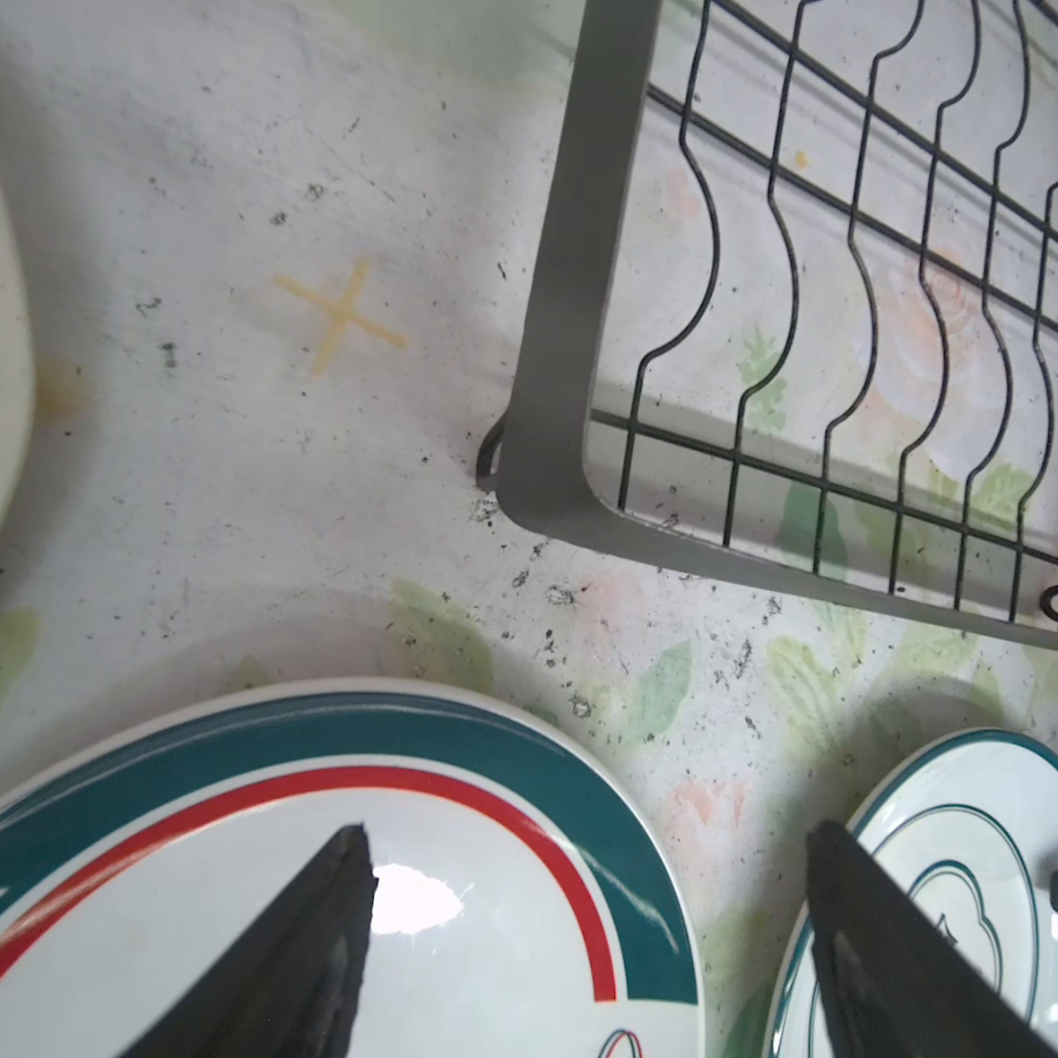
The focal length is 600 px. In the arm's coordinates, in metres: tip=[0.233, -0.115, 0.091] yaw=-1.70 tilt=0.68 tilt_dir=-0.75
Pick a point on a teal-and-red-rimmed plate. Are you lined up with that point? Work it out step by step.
Teal-and-red-rimmed plate: pixel (50, 928)
Spot straight below the gripper: (481, 754)
Gap right in the image ≈ -0.085 m
Gap up in the image ≈ -0.025 m
Image right, in the arm's axes = (cos(yaw), sin(yaw)) = (cos(-1.70), sin(-1.70)) = (-0.129, -0.992)
Image up, in the arm's axes = (-sin(yaw), cos(yaw)) = (0.992, -0.129)
Move = gap right * image right + gap up * image up = -0.085 * (-0.129, -0.992) + (-0.025) * (0.992, -0.129) = (-0.014, 0.088) m
Target = tip + move = (0.233, -0.115) + (-0.014, 0.088) = (0.219, -0.027) m
Distance to move = sqrt((-0.014)^2 + 0.088^2) = 0.089 m
Lined up (within 0.02 m)? 0.089 >= 0.02, so no
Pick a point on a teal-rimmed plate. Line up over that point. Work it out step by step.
Teal-rimmed plate: pixel (976, 819)
Spot straight below the gripper: (481, 754)
Gap right in the image ≈ 0.209 m
Gap up in the image ≈ -0.054 m
Image right, in the arm's axes = (cos(yaw), sin(yaw)) = (cos(-1.70), sin(-1.70)) = (-0.129, -0.992)
Image up, in the arm's axes = (-sin(yaw), cos(yaw)) = (0.992, -0.129)
Move = gap right * image right + gap up * image up = 0.209 * (-0.129, -0.992) + (-0.054) * (0.992, -0.129) = (-0.081, -0.200) m
Target = tip + move = (0.233, -0.115) + (-0.081, -0.200) = (0.152, -0.315) m
Distance to move = sqrt((-0.081)^2 + (-0.200)^2) = 0.216 m
Lined up before the move (within 0.02 m)? 0.216 >= 0.02, so no
